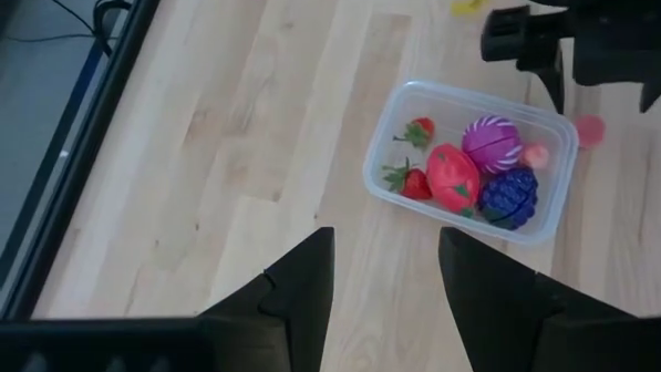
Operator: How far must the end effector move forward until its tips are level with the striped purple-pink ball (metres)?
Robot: 0.219 m.
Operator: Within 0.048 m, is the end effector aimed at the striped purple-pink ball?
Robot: No.
